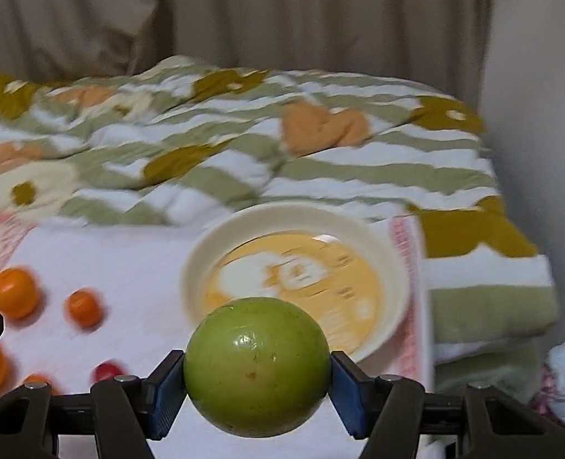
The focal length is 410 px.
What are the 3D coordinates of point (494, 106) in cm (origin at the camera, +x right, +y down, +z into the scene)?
(65.3, -38.7, 111.0)

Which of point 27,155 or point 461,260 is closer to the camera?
point 461,260

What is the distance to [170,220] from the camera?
0.703m

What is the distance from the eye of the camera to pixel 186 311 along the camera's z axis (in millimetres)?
329

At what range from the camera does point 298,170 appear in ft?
2.850

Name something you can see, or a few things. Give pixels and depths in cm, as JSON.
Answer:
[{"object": "empty bowl", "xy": [392, 276], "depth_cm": 35.0}, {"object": "desk", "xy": [139, 264], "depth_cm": 40.8}]

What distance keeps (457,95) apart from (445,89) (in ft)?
0.202

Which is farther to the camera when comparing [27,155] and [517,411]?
[27,155]

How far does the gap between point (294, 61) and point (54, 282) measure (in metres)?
1.243

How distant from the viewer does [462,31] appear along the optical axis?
3.836 ft

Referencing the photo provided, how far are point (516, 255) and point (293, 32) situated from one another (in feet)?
3.712

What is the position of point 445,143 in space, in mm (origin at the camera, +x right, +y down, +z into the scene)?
(378, -203, 892)

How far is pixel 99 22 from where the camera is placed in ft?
4.021

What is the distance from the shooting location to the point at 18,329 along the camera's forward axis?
0.344 m

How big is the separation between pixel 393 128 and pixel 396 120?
0.119 ft

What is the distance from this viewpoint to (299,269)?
0.388 meters

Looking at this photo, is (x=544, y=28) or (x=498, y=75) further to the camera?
(x=498, y=75)

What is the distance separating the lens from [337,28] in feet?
4.245
